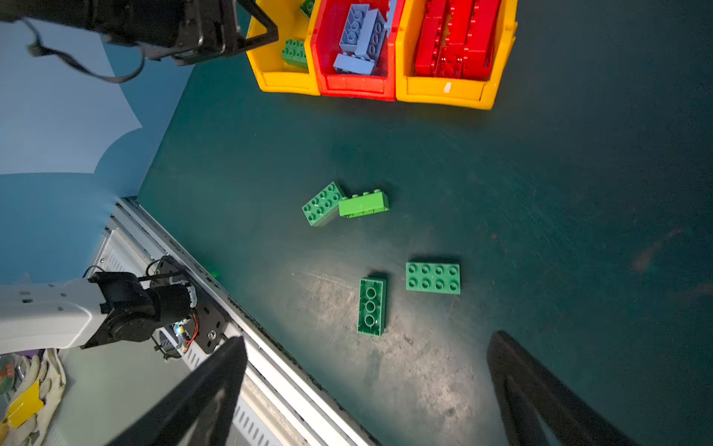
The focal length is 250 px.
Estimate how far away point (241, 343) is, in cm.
9.8
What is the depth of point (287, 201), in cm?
41.4
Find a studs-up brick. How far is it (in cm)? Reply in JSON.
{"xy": [433, 278], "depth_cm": 30.3}
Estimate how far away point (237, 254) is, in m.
0.436
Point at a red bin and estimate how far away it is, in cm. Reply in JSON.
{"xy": [355, 83], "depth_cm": 34.9}
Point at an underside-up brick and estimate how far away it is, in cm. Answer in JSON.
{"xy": [371, 307], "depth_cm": 32.9}
